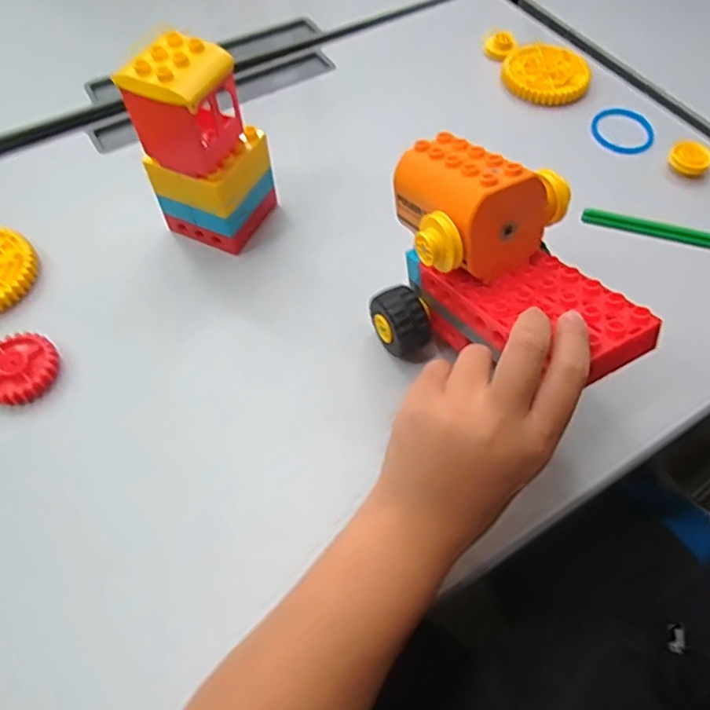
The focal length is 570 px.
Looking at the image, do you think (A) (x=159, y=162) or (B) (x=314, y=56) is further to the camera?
(B) (x=314, y=56)

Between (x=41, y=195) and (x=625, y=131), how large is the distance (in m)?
0.51

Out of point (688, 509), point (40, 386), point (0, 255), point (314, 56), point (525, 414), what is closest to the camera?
point (525, 414)

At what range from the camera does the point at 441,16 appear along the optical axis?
0.60 m

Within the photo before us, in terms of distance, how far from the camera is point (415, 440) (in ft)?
0.87

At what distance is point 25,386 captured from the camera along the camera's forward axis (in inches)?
14.22

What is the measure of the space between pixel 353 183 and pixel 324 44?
8.37 inches

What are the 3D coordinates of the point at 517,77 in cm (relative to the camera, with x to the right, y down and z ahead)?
(15.3, -26.2, 53.4)

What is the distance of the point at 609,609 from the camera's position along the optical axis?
424 millimetres

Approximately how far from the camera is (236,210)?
408 mm

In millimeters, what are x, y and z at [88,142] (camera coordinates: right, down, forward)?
(-234, -186, 496)

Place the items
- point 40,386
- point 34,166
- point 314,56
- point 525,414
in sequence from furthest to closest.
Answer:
point 314,56 → point 34,166 → point 40,386 → point 525,414

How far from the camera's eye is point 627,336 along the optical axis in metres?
0.28

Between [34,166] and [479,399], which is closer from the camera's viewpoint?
[479,399]

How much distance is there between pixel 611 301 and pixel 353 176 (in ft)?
0.84

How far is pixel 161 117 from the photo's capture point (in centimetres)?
34.7

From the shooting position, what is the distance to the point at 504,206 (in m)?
0.30

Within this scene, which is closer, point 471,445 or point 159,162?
point 471,445

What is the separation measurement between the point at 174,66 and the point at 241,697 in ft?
1.09

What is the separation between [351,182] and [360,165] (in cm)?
2.5

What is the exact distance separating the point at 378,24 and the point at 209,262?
0.35 meters

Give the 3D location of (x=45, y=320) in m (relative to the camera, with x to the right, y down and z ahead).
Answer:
(-0.218, -0.025, 0.398)

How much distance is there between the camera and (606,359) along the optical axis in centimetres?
27.2
